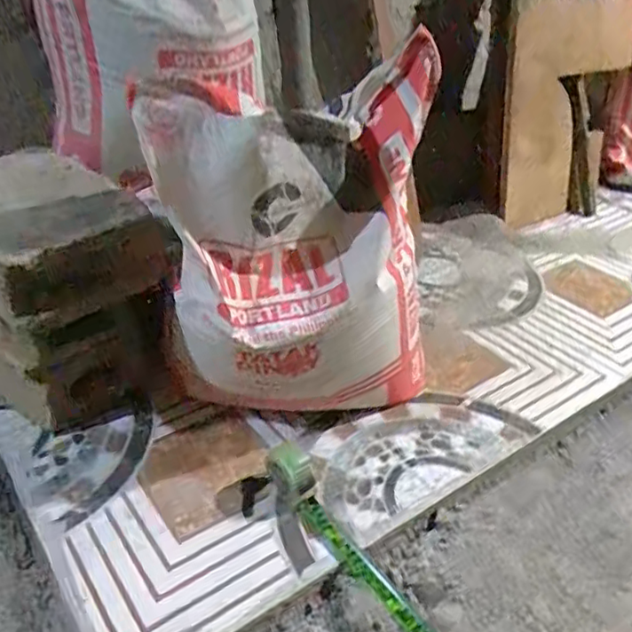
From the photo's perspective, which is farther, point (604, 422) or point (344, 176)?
point (604, 422)

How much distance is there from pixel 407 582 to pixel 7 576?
1.419 ft

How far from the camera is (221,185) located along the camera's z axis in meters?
0.701

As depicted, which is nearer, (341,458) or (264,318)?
(264,318)

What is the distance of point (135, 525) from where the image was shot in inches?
27.91

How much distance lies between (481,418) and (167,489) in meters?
0.425

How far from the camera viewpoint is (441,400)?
89.2 centimetres

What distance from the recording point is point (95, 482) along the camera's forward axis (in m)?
0.752

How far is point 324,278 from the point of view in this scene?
0.719m

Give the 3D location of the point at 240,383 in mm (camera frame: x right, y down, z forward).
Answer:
(-91, 80, 758)

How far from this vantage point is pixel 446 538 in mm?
738

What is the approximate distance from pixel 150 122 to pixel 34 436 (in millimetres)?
437

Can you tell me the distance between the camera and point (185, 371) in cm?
81.6

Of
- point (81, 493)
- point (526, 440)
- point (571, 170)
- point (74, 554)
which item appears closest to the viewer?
point (74, 554)

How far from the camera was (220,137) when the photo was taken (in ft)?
2.077

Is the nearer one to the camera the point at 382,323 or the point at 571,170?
the point at 382,323

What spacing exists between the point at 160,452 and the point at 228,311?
0.235 meters

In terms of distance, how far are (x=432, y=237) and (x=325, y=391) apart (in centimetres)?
65.1

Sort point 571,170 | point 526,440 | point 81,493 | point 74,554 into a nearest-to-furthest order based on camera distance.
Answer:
point 74,554, point 81,493, point 526,440, point 571,170

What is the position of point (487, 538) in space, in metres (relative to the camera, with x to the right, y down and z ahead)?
(0.204, 0.264, 0.752)

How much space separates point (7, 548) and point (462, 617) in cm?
50.2

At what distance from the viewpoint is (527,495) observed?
2.651 feet

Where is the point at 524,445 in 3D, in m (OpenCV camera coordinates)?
(0.278, 0.173, 0.845)
